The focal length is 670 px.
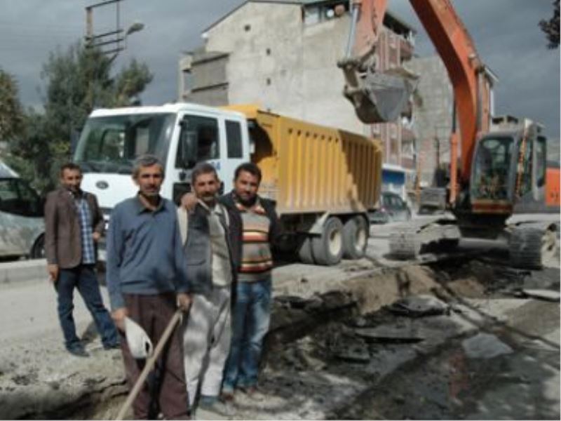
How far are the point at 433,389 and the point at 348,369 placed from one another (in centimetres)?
82

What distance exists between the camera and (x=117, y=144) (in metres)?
10.1

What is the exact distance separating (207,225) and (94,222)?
2003mm

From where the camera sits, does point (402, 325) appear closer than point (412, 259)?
Yes

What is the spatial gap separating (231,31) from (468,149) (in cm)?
3378

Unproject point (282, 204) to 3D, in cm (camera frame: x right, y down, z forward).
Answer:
(4, -10, 1138)

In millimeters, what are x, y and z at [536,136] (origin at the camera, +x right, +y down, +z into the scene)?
(4939, -1429, 12875)

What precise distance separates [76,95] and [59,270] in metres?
21.5

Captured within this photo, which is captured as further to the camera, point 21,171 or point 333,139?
point 21,171

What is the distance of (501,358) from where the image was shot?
668 centimetres

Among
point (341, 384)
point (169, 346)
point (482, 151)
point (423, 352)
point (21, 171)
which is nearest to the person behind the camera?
point (169, 346)

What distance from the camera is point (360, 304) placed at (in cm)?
921

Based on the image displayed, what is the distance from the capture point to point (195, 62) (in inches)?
1791

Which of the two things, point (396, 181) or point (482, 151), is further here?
point (396, 181)

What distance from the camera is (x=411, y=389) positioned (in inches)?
225

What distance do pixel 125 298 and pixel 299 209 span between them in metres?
7.77

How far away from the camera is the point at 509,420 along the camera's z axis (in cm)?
488

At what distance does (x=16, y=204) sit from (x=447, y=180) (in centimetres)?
859

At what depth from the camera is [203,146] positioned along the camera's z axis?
400 inches

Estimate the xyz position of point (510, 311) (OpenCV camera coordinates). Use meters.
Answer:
(3.19, 1.39, 9.23)

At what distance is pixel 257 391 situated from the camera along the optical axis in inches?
207

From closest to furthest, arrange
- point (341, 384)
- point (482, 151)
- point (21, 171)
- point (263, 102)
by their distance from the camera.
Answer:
point (341, 384), point (482, 151), point (21, 171), point (263, 102)

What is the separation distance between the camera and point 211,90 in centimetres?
4516
